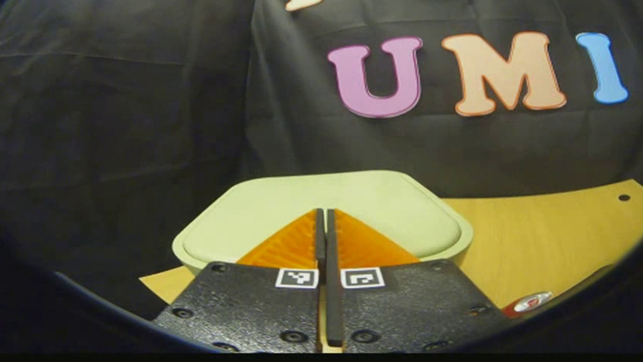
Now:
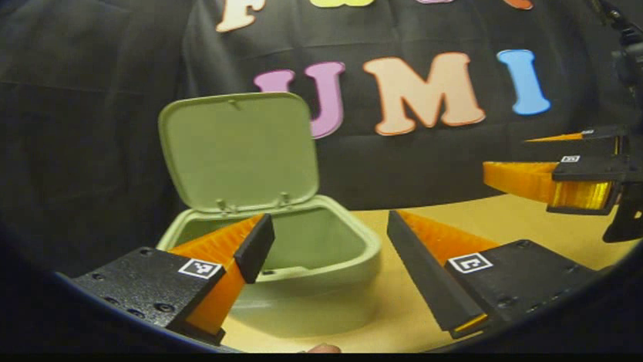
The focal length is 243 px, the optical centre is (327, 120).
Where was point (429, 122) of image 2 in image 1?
[510, 104]
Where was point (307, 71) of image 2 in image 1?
[383, 46]
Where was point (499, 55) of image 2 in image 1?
[578, 38]
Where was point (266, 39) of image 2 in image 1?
[338, 16]
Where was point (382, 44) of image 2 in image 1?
[459, 21]
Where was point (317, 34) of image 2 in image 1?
[390, 10]
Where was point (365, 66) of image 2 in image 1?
[444, 43]
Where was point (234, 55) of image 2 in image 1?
[305, 32]
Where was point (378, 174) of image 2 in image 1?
[454, 159]
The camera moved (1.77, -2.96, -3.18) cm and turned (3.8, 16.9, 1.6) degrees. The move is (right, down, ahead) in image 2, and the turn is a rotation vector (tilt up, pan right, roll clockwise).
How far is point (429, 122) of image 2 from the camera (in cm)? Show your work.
Match in image 1: (510, 104)
Lens distortion: too large to triangulate
Estimated depth ~ 71.2 cm
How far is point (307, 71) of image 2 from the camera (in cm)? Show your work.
Match in image 1: (383, 46)
Lens distortion: too large to triangulate
Estimated depth ~ 78.5 cm
